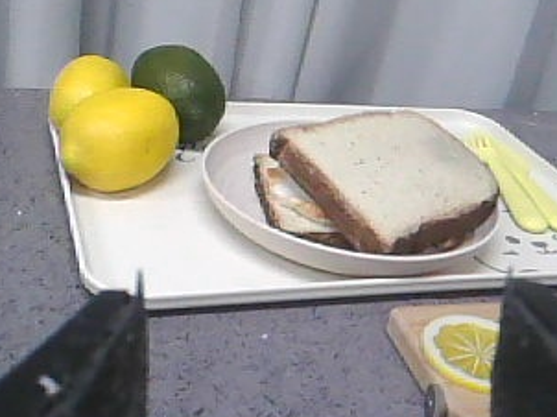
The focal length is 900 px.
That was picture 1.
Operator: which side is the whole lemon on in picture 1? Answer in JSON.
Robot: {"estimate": "left"}
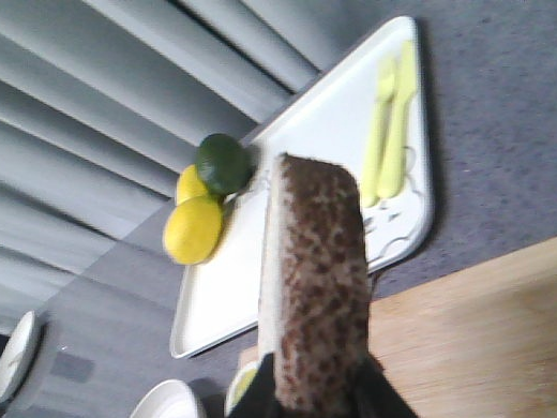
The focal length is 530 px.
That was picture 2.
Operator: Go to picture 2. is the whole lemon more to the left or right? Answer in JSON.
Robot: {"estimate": "left"}
